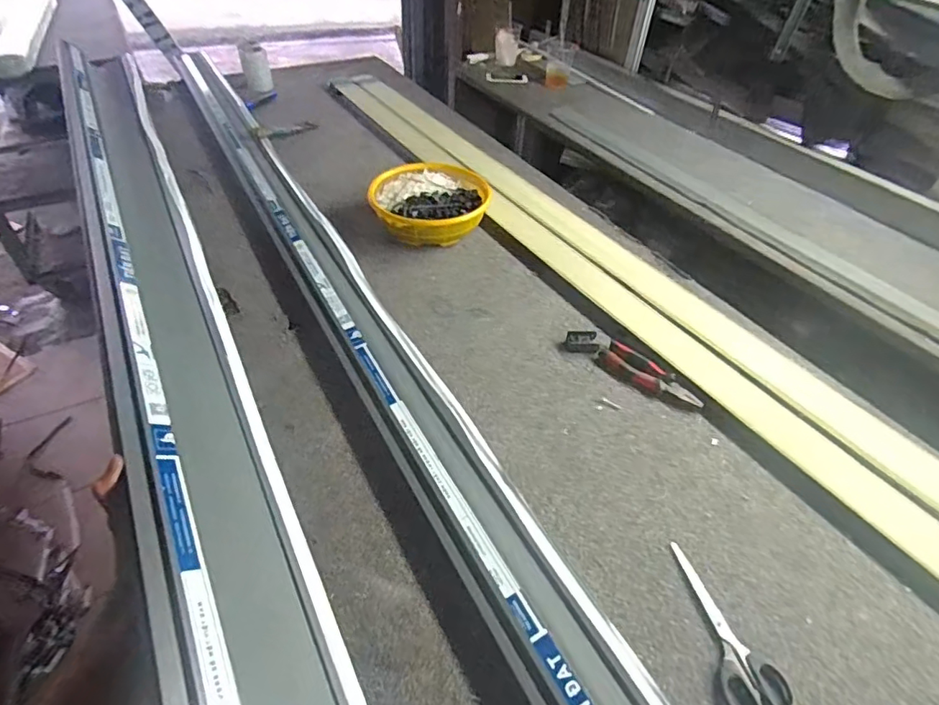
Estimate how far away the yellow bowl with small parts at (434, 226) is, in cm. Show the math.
Edges: (366, 196), (492, 196)
Real span across the view ~ 25.6 cm
Span in pixels = 492 - 366 = 126 px
Focal length ~ 530 px
Distance from the camera = focal length * real span / span in pixels = 530 * 25.6 / 126 = 107.7 cm
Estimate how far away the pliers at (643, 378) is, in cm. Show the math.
Edges: (600, 349), (701, 410)
Real span across the view ~ 17.6 cm
Span in pixels = sqrt((701 - 600)**2 + (410 - 349)**2) = 118 px
Distance from the camera = focal length * real span / span in pixels = 530 * 17.6 / 118 = 79.1 cm
